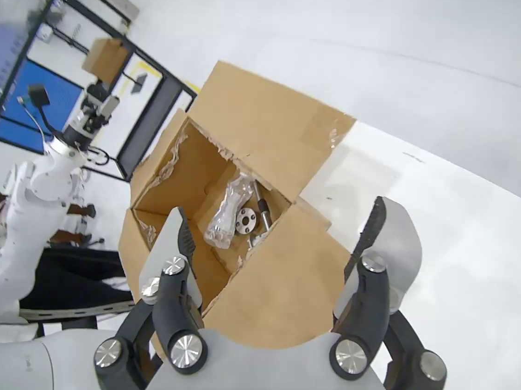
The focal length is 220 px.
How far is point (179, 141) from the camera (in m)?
0.449
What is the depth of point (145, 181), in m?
0.472
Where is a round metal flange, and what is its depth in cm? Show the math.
Pixel: (247, 219)
Opposite edges: (245, 234), (248, 207)
Apparent span = √((248 - 245)² + (234 - 207)²) = 27 px
Physical span ≈ 5.6 cm
Depth = focal length × physical span / apparent span = 220 × 5.6 / 27 = 45.6 cm
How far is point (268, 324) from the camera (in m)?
0.260
